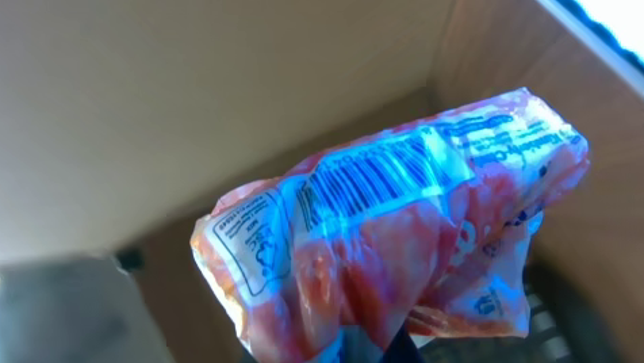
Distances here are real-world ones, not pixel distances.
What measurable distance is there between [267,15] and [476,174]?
0.852 feet

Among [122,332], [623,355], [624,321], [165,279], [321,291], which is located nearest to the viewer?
[321,291]

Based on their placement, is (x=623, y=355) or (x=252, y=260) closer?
(x=252, y=260)

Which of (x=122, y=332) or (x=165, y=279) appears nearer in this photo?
(x=165, y=279)

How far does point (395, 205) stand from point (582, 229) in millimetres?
356

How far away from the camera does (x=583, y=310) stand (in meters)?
0.464

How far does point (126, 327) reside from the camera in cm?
237.9

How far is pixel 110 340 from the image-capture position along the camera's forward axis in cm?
238.7

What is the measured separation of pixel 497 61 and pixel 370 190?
0.344 metres

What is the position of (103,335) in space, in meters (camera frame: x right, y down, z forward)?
(-1.148, 0.806, 2.387)

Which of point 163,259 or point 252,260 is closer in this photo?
point 252,260

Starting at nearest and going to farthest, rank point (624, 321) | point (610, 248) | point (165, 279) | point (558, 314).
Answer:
point (610, 248) → point (624, 321) → point (558, 314) → point (165, 279)

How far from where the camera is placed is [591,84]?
24.4 cm

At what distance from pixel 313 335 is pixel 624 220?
295 mm

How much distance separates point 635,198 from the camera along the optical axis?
10.14 inches

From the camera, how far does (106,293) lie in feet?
7.824

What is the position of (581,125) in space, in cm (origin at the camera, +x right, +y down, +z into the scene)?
(17.0, -3.7, 27.9)

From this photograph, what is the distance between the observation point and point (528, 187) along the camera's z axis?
0.082m

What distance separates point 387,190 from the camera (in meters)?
0.076

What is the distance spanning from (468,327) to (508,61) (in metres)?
0.309

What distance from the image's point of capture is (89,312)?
238.6 centimetres

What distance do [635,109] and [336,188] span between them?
213 mm

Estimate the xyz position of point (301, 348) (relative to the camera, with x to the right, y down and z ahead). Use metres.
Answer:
(-0.003, 0.025, 0.068)
